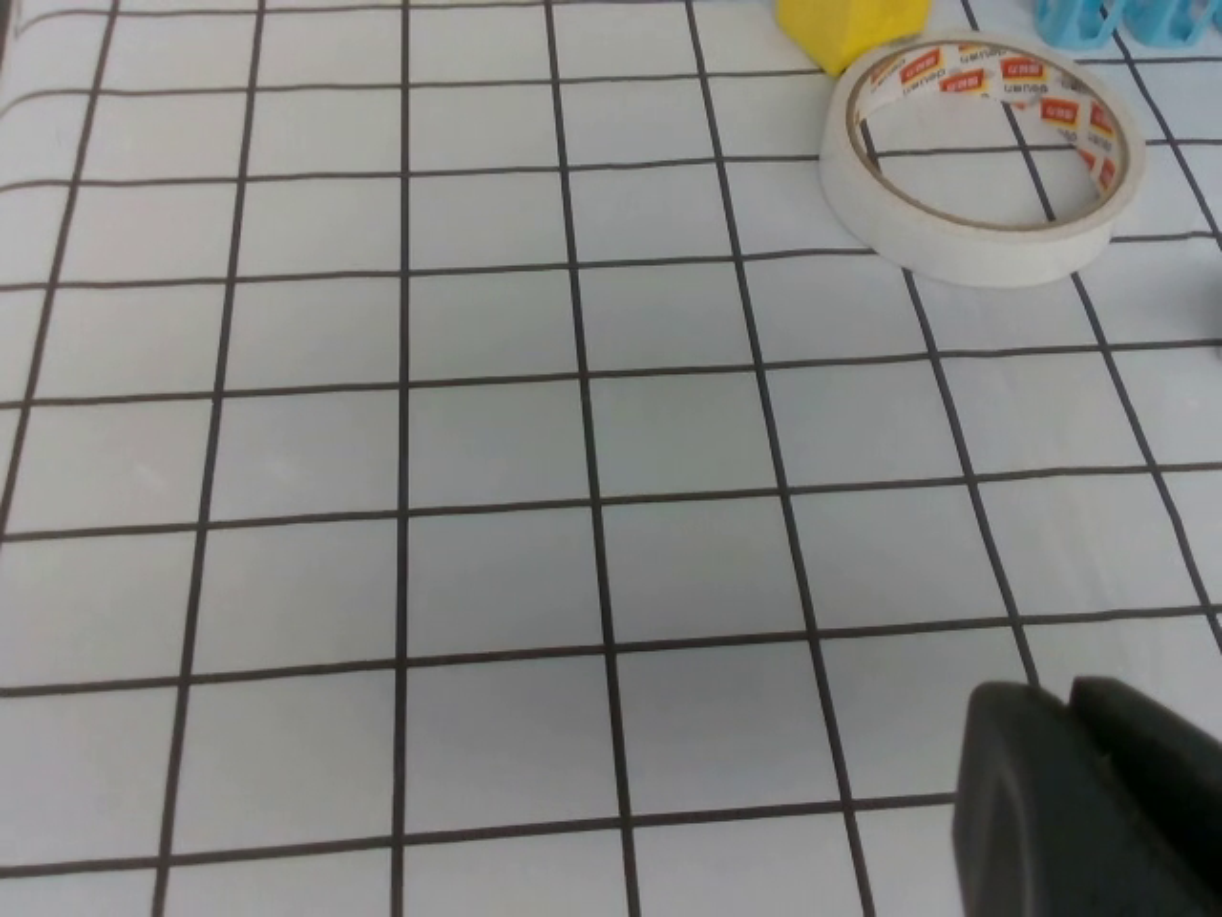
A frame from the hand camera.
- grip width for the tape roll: 3.6 inches.
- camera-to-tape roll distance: 14.9 inches.
